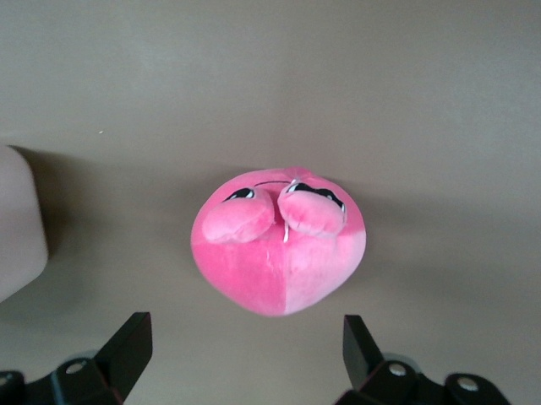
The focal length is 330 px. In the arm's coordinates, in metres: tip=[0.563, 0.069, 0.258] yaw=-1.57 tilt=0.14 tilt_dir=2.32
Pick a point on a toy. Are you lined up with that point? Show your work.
Toy: at (279, 245)
Spot straight below the gripper: (272, 243)
Error right in the image ≈ 0.006 m
Error up in the image ≈ -0.002 m
Image right, in the arm's axes = (cos(yaw), sin(yaw)) = (cos(-1.57), sin(-1.57)) = (0.001, -1.000)
Image up, in the arm's axes = (-sin(yaw), cos(yaw)) = (1.000, 0.001)
Move = error right · image right + error up · image up = 0.006 · (0.001, -1.000) + (-0.002) · (1.000, 0.001) = (-0.002, -0.006) m
Target = tip + move = (0.563, 0.069) + (-0.002, -0.006) = (0.561, 0.063) m
Distance to move = √((-0.002)² + (-0.006)²) = 0.006 m
Lined up (within 0.02 m)? 0.006 < 0.02, so yes
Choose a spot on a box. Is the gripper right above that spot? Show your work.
Box: at (17, 227)
Spot straight below the gripper: (272, 243)
Error right in the image ≈ -0.321 m
Error up in the image ≈ -0.014 m (measured parallel to the ground, though from here the point appears above the landing spot)
Image right, in the arm's axes = (cos(yaw), sin(yaw)) = (cos(-1.57), sin(-1.57)) = (0.001, -1.000)
Image up, in the arm's axes = (-sin(yaw), cos(yaw)) = (1.000, 0.001)
Move = error right · image right + error up · image up = -0.321 · (0.001, -1.000) + (-0.014) · (1.000, 0.001) = (-0.014, 0.321) m
Target = tip + move = (0.563, 0.069) + (-0.014, 0.321) = (0.549, 0.390) m
Distance to move = √((-0.014)² + 0.321²) = 0.321 m
Lined up (within 0.02 m)? 0.321 ≥ 0.02, so no
